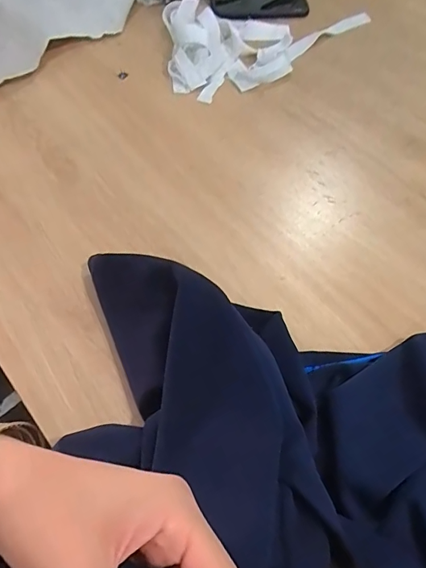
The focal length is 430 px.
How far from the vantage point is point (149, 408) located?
0.331m

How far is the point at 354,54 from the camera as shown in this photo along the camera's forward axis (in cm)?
61.6

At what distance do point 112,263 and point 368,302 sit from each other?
244mm

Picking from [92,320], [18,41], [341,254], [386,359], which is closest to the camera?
[386,359]

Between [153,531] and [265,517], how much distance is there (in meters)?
0.116

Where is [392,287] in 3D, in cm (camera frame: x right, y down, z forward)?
(17.7, 0.4, 42.1)

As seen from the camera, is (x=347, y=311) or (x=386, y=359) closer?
(x=386, y=359)

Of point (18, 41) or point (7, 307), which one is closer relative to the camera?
point (7, 307)

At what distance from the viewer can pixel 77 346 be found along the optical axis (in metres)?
0.385

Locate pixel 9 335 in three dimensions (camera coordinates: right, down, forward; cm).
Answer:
(-18.4, 4.6, 39.1)

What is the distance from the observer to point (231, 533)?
25.3 centimetres

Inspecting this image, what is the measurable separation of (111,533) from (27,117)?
52.9 centimetres

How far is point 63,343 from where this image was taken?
38.6 centimetres

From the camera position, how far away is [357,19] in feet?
2.149

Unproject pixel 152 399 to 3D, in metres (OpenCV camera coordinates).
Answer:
(-0.047, 0.089, 0.333)

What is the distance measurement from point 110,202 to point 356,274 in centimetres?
27.1

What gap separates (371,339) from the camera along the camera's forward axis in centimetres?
38.8

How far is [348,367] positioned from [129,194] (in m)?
0.287

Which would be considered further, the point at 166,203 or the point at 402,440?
the point at 166,203

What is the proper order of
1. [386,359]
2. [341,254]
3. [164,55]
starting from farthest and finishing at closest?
[164,55]
[341,254]
[386,359]

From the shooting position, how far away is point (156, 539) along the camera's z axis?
172 millimetres

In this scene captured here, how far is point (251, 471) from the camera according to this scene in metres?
0.277

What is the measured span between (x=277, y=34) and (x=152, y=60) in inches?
7.31
